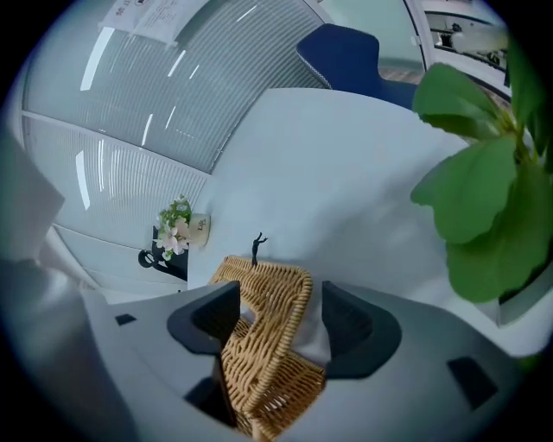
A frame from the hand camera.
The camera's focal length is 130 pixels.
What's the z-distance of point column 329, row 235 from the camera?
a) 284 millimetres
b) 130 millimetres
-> b
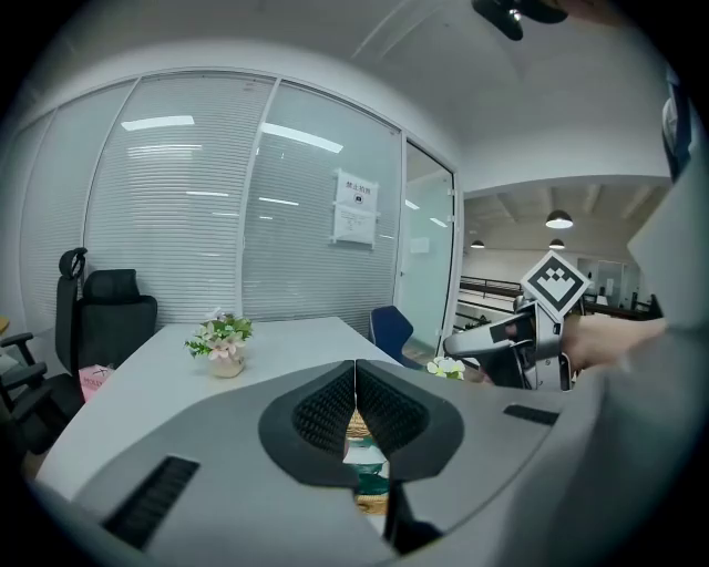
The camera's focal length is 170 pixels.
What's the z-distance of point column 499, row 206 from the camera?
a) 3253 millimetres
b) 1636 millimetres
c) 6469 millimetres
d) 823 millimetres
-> a
